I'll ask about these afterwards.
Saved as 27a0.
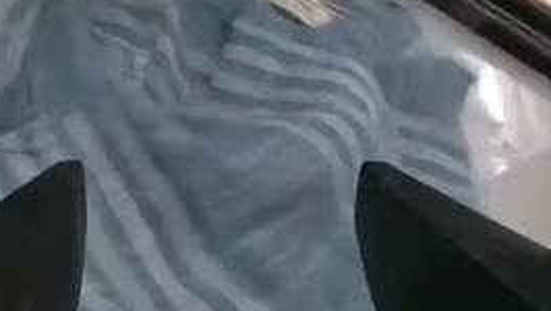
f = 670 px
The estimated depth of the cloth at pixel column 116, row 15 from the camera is 0.292 m.
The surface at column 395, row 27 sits 0.451 m from the camera.
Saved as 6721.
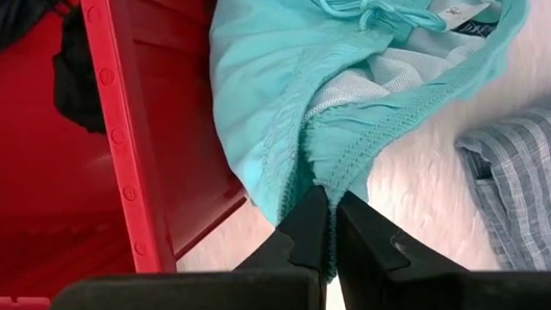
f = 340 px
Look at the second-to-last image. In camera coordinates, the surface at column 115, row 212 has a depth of 0.248 m.
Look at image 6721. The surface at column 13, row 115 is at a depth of 0.461 m.
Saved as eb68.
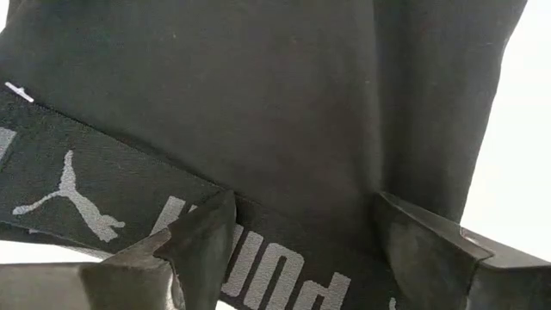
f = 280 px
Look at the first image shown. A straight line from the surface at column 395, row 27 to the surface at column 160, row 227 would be 0.253 m long.
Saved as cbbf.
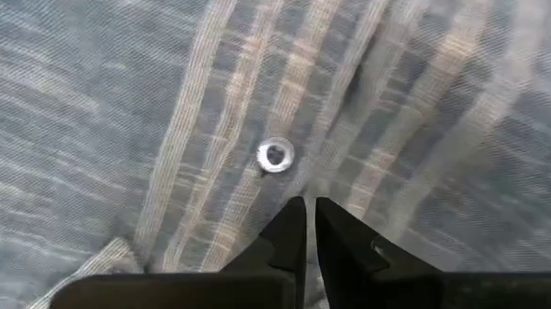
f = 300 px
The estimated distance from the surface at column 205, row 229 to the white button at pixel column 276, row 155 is 0.038 m.
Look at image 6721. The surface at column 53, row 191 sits 0.459 m from the camera.
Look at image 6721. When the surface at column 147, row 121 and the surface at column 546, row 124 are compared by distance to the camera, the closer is the surface at column 147, row 121.
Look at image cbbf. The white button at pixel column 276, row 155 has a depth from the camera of 0.109 m.
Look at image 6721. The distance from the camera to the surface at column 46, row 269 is 0.284 m.
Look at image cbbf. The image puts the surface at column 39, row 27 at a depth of 0.099 m.
